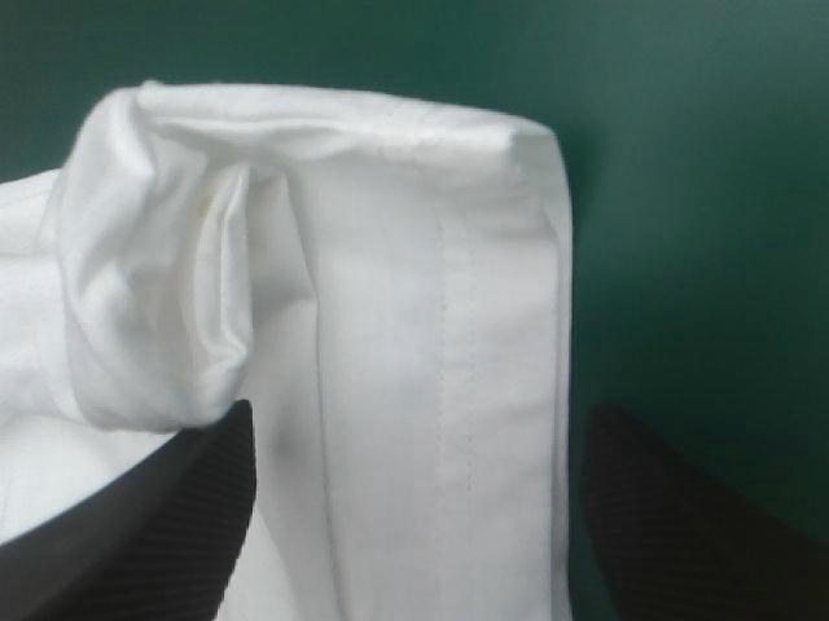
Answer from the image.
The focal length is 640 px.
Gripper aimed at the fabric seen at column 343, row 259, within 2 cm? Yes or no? No
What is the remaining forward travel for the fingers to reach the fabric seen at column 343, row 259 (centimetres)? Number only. 2.6
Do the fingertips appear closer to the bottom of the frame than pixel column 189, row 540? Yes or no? No
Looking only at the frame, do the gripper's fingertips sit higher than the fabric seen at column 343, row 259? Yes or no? No
